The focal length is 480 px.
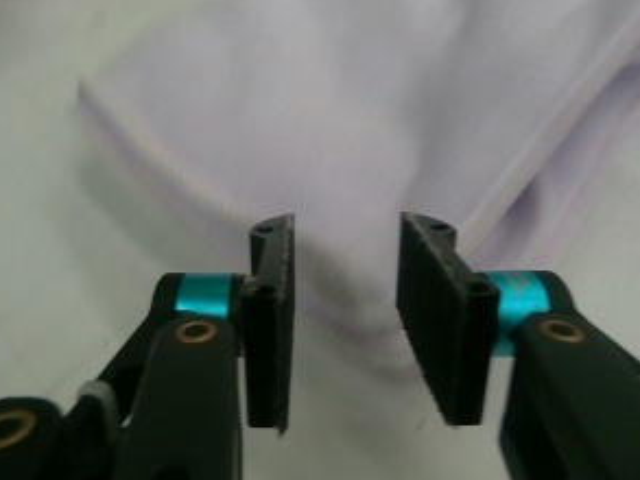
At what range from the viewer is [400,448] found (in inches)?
5.13

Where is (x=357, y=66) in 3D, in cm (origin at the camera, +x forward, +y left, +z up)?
(20.7, -1.6, 7.6)

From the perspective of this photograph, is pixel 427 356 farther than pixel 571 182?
No

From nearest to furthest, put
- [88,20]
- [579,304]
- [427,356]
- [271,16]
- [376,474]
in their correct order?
1. [427,356]
2. [376,474]
3. [579,304]
4. [271,16]
5. [88,20]

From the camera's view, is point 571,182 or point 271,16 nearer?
point 571,182

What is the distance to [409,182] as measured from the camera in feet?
0.550

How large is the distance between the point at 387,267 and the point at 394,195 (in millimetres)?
30

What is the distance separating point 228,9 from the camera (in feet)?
0.731

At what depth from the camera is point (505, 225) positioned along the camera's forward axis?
0.167 m

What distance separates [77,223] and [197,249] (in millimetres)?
53

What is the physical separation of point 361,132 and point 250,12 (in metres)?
0.093

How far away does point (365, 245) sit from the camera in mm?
149

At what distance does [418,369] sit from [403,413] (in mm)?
13

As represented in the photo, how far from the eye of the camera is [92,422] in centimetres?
6.0

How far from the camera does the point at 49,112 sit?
220 millimetres

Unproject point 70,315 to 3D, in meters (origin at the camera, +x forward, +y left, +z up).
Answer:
(0.160, 0.087, -0.026)

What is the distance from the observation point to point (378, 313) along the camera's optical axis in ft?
0.459

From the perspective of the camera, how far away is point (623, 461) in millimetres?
49

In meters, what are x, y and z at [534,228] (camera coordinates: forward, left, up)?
(0.165, -0.073, 0.004)

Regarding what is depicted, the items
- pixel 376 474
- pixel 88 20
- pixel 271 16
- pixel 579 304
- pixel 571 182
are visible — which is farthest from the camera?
pixel 88 20

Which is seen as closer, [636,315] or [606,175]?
[636,315]

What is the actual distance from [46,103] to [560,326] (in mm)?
241

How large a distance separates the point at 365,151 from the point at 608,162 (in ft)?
0.292
